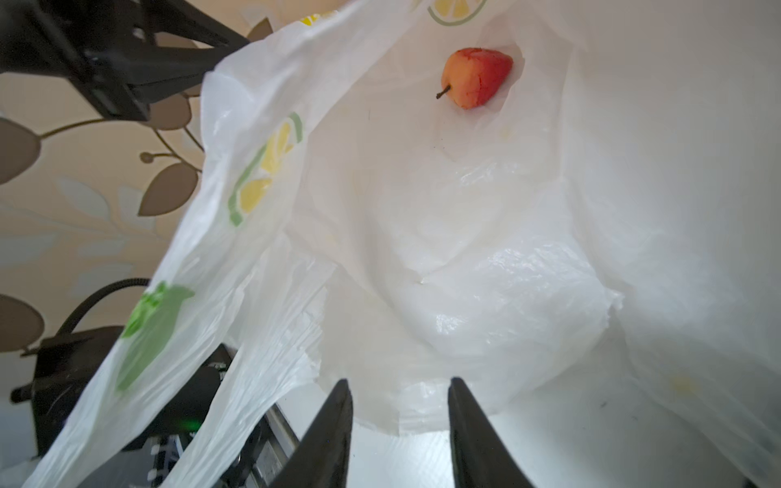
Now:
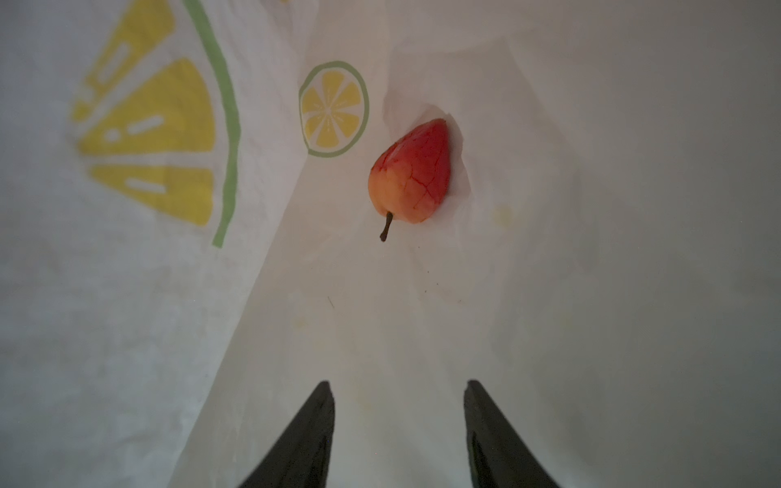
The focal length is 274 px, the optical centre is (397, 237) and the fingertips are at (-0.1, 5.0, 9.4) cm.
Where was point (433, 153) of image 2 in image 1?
[496, 74]
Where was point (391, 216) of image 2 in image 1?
[448, 88]
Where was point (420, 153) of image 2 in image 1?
[492, 67]
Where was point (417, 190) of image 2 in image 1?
[476, 85]
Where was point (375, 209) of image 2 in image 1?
[441, 77]
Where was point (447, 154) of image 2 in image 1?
[500, 82]
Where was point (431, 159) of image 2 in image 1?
[493, 76]
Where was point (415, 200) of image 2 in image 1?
[470, 90]
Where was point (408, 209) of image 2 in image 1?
[463, 92]
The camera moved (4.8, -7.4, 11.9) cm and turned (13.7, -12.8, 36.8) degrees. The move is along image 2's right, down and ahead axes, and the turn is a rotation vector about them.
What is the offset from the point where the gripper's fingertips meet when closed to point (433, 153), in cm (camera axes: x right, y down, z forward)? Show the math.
Same point in image 1: (496, 74)
Lens distortion: small, but non-square pixels can throw off triangulation
Depth by eye ≈ 17.3 cm
Right of the camera ≈ 2.3 cm
Down from the camera ≈ -5.0 cm
Offset = (right, down, depth) - fingertips = (2.3, -5.0, 17.3) - (-0.1, 5.0, 9.4) = (2.4, -10.0, 7.9) cm
Is that point where the fingertips would close? no
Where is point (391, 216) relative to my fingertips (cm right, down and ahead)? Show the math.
Same point in image 1: (448, 88)
Lens distortion: small, but non-square pixels can throw off triangulation
Depth by eye ≈ 19.1 cm
Right of the camera = (x - centre x) × depth / focal length = (391 - 397) × 19.1 / 274 = -0.4 cm
Down from the camera = (y - centre y) × depth / focal length = (216 - 237) × 19.1 / 274 = -1.5 cm
Offset = (right, down, depth) - fingertips = (-0.4, -1.5, 19.1) - (-0.1, 5.0, 9.4) = (-0.3, -6.5, 9.7) cm
Is that point where the fingertips would close? no
